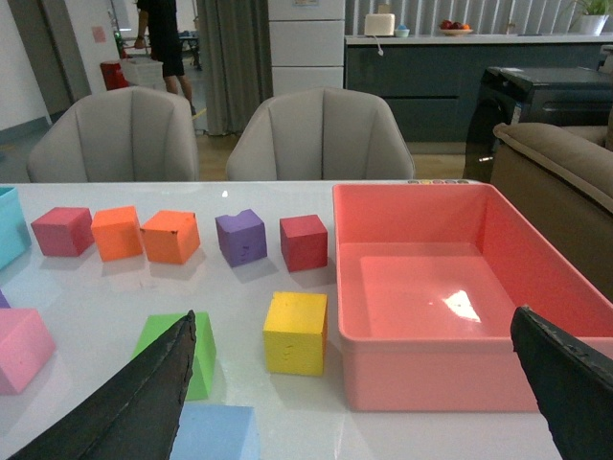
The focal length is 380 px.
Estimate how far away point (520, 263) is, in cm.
48.2
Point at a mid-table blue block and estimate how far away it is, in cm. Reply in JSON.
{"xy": [214, 431], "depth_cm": 28.1}
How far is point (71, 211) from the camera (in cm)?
62.0
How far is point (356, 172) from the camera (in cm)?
103.7
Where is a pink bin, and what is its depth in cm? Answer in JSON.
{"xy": [439, 263], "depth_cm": 57.6}
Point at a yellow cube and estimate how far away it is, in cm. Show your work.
Position in the image: (297, 320)
Edges: (293, 373), (297, 294)
Size in the image = sqrt((297 - 293)**2 + (373 - 294)**2) = 79 px
Real size ~ 8.3 cm
Distance from the camera = focal length * real size / size in the image = 380 * 8.3 / 79 = 39.9 cm
